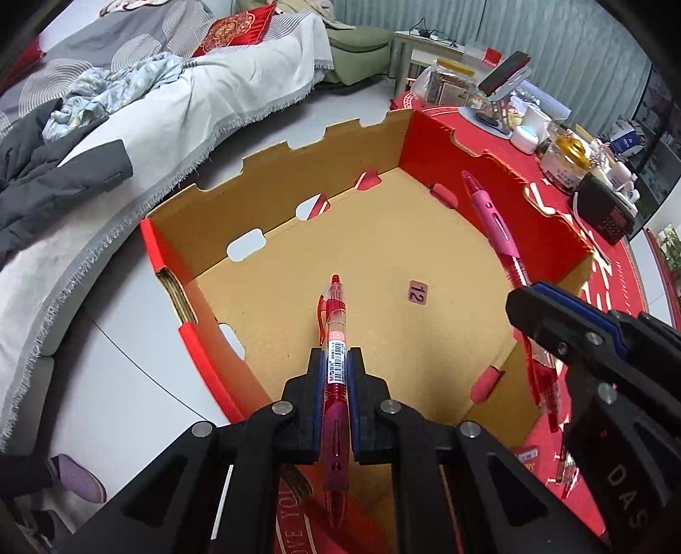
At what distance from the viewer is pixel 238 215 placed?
0.20 meters

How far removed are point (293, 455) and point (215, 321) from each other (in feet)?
0.48

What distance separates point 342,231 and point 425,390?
0.529ft

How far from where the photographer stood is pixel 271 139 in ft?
3.50

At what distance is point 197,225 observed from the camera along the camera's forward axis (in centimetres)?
17.9

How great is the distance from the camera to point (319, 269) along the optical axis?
22.6 centimetres

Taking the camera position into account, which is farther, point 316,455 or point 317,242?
point 317,242

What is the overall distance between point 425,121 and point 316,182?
0.14 metres

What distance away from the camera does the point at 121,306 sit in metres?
0.64

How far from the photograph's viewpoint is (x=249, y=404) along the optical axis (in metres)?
0.11

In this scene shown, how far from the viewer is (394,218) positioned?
25.9 centimetres

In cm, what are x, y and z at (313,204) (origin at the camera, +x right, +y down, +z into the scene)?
(-2.1, -8.7, 25.5)

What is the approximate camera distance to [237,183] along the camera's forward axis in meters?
0.18

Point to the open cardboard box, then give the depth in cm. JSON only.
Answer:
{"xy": [272, 199], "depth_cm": 21.6}

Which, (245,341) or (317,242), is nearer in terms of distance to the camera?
(245,341)

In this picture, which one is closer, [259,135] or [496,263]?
[496,263]

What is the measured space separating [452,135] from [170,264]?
27.8cm

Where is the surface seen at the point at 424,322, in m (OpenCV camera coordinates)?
(0.074, 0.026, 0.205)

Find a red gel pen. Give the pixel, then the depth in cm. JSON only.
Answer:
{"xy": [334, 324], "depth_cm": 13.2}
